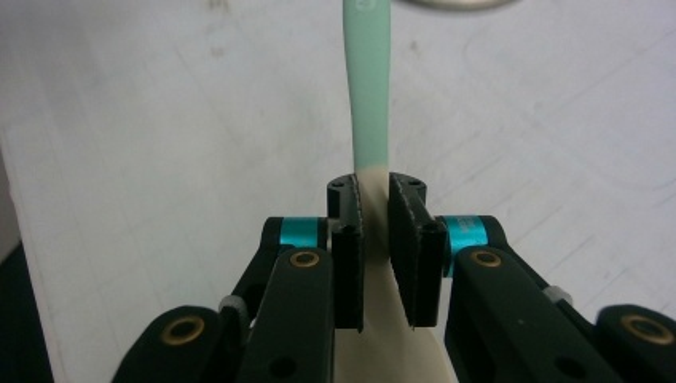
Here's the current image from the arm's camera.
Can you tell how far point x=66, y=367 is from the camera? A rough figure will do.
That's 15 cm.
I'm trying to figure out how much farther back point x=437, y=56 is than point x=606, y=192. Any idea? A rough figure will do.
It's 5 cm deeper.
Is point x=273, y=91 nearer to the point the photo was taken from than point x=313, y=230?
No
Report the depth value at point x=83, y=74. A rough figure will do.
That's 24 cm.
